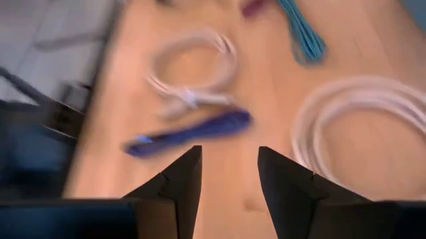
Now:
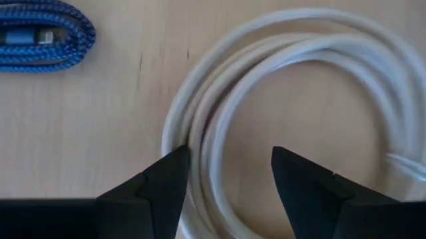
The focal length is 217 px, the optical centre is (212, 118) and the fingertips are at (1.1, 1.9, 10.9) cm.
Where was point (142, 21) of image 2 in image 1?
[267, 110]
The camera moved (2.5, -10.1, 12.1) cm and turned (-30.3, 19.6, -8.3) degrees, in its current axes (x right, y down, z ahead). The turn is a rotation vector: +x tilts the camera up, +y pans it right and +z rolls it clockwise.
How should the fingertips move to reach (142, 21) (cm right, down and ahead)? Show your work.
Same point in image 1: (267, 110)
Lens distortion: small
With the camera's turn undone = (267, 110) rotated by (30.3, -19.6, 8.3) degrees = (203, -14)
Shift in x = 203 - 142 = 61 px
Pixels from centre = 203 - 212 = -9 px
Depth = (focal length × move right - pixels from centre × move ahead) / shift = (217 × 2.5 - (-9) × 12.1) / 61 = (542.5 - (-108.9)) / 61 = 651.4 / 61 = 10.7 cm
Right of the camera = (x - centre x) × depth / focal length = (142 - 212) × 10.7 / 217 = -3.5 cm
Down from the camera = (y - centre y) × depth / focal length = (21 - 118) × 10.7 / 217 = -4.8 cm
Offset = (right, down, depth) - fingertips = (-3.5, -4.8, 10.7) - (1.1, 1.9, 10.9) = (-4.6, -6.7, -0.2) cm
Is that point where the fingertips would close? no
